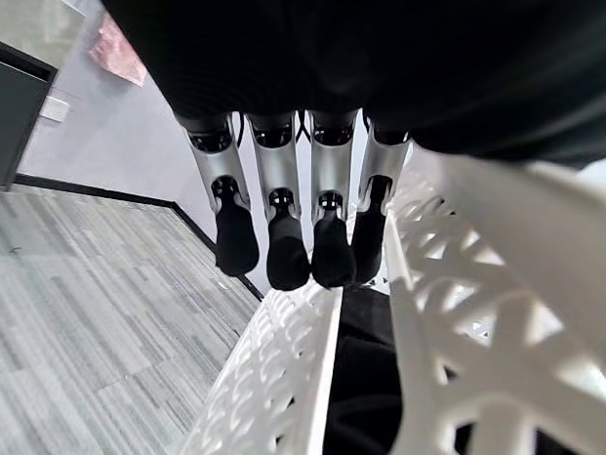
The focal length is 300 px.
i need the depth for pixel (448, 118)
Tell me briefly.

In this image, the depth of pixel (448, 118) is roughly 6.2 centimeters.

Please tell me whether pixel (87, 396) or pixel (147, 304) is farther from the camera. Tell me briefly.

From the camera's viewpoint, the farther of pixel (87, 396) and pixel (147, 304) is pixel (147, 304).

Figure out whether pixel (314, 114) or pixel (243, 195) is nearer the camera. Tell me briefly.

In the comparison between pixel (243, 195) and pixel (314, 114), the closer to the camera is pixel (314, 114).

Pixel (60, 411) or pixel (99, 262): which one is nearer the camera? Tell me briefly.

Comparing pixel (60, 411) and pixel (99, 262), the smaller distance from the camera belongs to pixel (60, 411).

Any idea how far pixel (99, 262) is from pixel (448, 118)? Tell me briefly.

Straight-line distance, pixel (99, 262) to pixel (448, 118): 130.8 centimeters.

